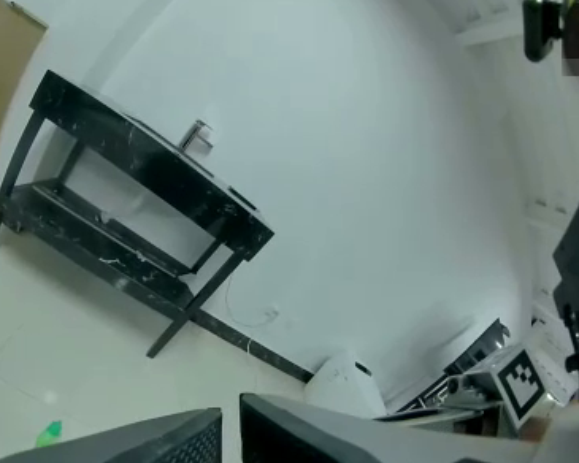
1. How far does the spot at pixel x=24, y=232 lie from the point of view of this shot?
2.6 feet
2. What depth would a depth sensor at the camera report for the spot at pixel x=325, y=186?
4.5 feet
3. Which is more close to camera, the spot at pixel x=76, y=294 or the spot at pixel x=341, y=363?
The spot at pixel x=76, y=294
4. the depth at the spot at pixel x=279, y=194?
4.3 feet
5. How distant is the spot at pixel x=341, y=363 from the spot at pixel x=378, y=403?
1.3 feet
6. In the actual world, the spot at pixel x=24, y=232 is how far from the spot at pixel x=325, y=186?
5.5 feet
